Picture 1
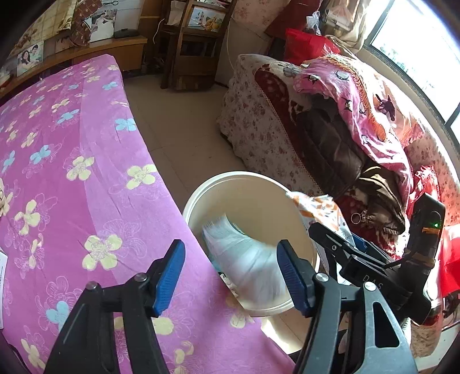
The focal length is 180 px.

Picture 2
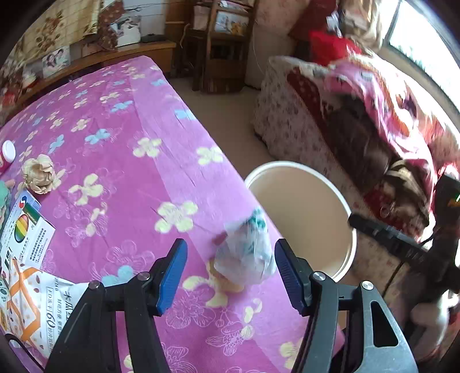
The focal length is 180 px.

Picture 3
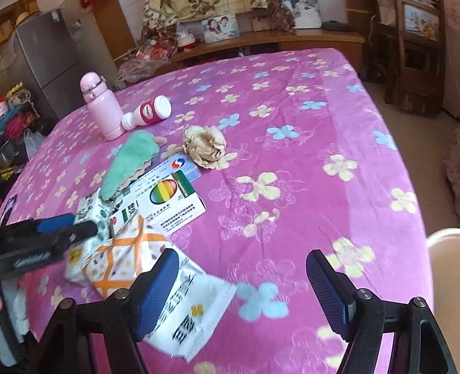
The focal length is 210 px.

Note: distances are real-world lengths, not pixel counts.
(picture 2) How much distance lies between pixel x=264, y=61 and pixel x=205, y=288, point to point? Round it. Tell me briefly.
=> The straight-line distance between pixel x=264, y=61 and pixel x=205, y=288 is 64 in.
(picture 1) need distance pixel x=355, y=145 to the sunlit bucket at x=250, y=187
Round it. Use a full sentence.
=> The actual distance between pixel x=355, y=145 and the sunlit bucket at x=250, y=187 is close to 15 in.
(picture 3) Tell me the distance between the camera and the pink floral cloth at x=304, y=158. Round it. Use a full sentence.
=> Measured from the camera, the pink floral cloth at x=304, y=158 is 9 in away.
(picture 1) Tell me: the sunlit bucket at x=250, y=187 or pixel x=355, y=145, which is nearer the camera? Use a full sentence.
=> Between the sunlit bucket at x=250, y=187 and pixel x=355, y=145, the one more in the foreground is the sunlit bucket at x=250, y=187.
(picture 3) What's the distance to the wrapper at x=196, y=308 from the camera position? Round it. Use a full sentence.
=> In camera coordinates, the wrapper at x=196, y=308 has a depth of 6 in.
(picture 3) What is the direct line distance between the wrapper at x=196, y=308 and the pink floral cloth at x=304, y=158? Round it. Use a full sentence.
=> The distance of the wrapper at x=196, y=308 from the pink floral cloth at x=304, y=158 is about 8 in.
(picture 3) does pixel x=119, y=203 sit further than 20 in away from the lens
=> No
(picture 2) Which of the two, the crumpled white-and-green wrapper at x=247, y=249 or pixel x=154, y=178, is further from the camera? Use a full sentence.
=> Out of the crumpled white-and-green wrapper at x=247, y=249 and pixel x=154, y=178, the one further from the camera is pixel x=154, y=178.
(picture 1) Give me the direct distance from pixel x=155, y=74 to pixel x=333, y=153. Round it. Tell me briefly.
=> The distance separating pixel x=155, y=74 and pixel x=333, y=153 is roughly 62 in.
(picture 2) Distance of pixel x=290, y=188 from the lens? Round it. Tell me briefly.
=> Pixel x=290, y=188 lies at roughly 16 in from the camera.
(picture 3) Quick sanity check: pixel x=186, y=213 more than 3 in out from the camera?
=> Yes
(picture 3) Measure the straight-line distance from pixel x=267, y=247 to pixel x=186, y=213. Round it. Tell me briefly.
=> Pixel x=267, y=247 and pixel x=186, y=213 sit about 3 in from each other.
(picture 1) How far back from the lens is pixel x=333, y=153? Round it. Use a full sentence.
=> From where the picture was taken, pixel x=333, y=153 is about 17 in away.
